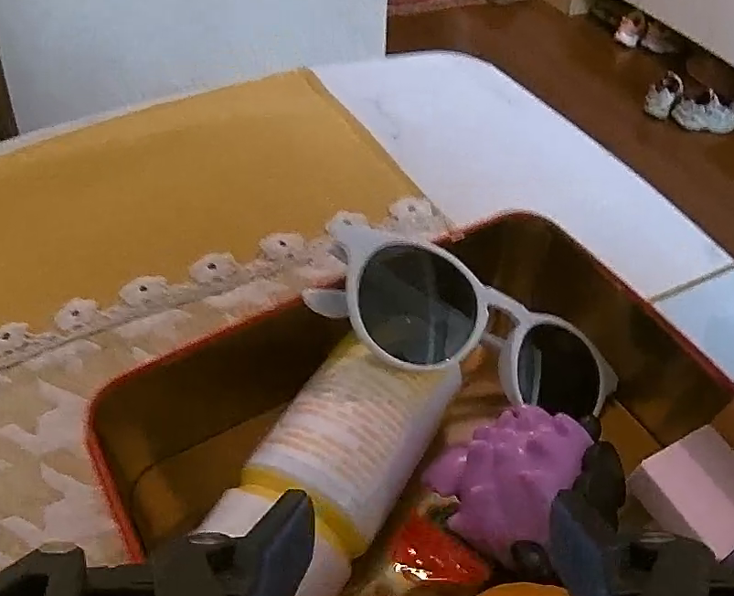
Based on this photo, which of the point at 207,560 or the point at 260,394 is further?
the point at 260,394

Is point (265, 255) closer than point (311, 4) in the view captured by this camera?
Yes

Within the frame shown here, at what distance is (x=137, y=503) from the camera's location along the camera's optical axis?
0.22 metres

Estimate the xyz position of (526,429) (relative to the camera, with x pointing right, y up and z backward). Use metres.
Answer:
(0.047, -0.039, -0.196)

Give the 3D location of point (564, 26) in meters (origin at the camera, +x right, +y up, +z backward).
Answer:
(0.699, 1.003, -2.297)

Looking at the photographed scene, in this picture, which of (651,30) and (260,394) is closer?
(260,394)

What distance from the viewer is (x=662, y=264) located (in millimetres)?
329

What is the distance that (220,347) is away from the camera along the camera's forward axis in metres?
0.21

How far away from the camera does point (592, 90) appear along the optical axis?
195.8 cm

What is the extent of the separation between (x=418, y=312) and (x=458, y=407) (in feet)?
0.13

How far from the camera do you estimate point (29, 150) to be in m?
0.39

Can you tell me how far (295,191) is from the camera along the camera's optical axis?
360 millimetres

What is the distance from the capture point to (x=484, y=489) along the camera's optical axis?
7.41 inches

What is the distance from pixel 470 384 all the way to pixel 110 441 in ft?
0.41

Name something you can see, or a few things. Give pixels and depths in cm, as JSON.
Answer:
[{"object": "lotion bottle", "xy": [347, 438], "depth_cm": 19.5}]

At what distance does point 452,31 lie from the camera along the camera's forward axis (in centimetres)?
222.4

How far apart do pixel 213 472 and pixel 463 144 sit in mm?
249

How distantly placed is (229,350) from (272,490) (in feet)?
0.17
